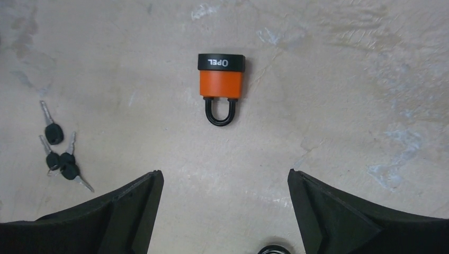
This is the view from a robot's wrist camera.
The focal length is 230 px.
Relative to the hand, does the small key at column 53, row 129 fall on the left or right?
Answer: left
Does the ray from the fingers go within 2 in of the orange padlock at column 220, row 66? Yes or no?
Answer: yes
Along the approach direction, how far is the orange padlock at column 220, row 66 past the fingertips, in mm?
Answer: about 119 mm
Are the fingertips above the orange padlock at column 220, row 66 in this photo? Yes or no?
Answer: no
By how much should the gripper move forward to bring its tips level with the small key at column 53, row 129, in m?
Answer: about 0.15 m
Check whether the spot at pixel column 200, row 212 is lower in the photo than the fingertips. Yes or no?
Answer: yes
